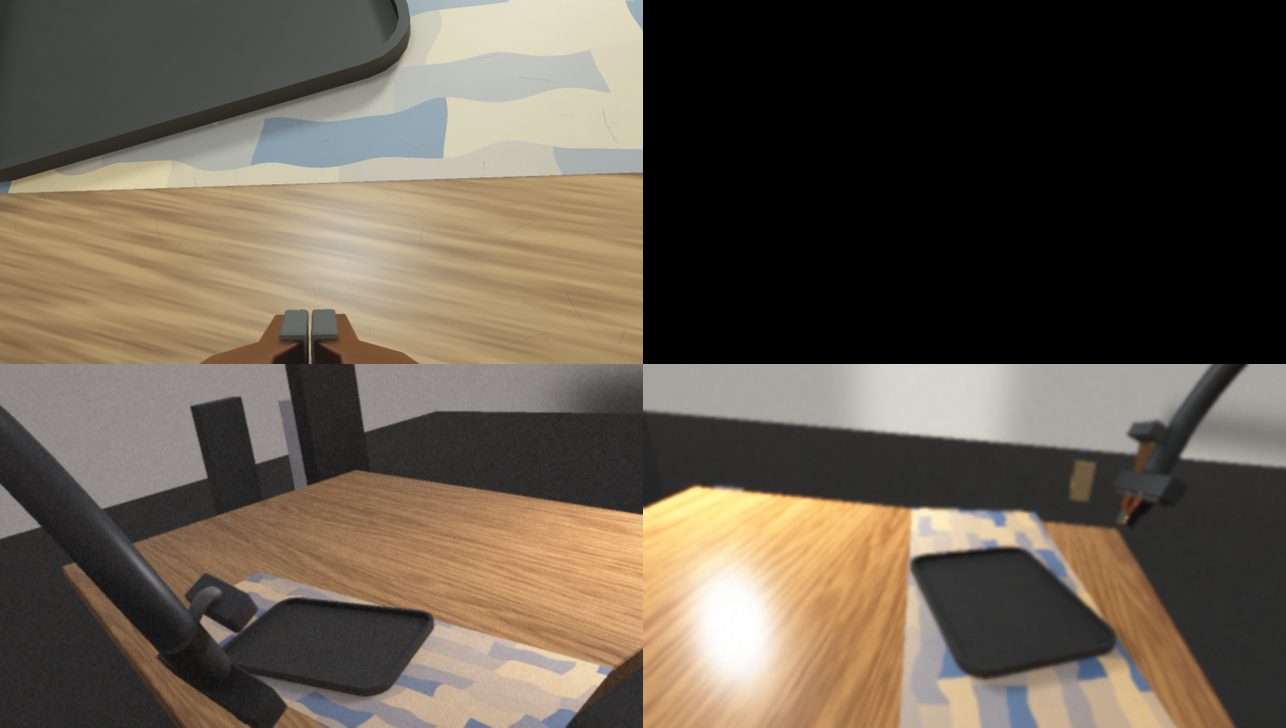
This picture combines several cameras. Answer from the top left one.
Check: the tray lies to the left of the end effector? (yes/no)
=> Yes
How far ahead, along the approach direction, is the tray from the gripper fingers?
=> 15.5 centimetres more.
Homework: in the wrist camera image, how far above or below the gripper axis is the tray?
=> Jog 12.1 centimetres up.
